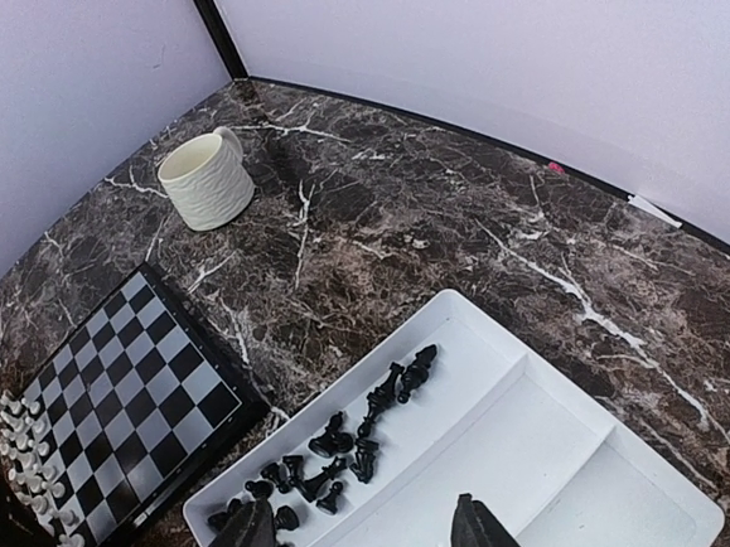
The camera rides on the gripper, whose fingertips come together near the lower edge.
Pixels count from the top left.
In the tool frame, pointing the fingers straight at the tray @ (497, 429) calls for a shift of 95 mm right and 116 mm down.
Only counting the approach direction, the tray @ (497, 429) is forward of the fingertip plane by 159 mm.
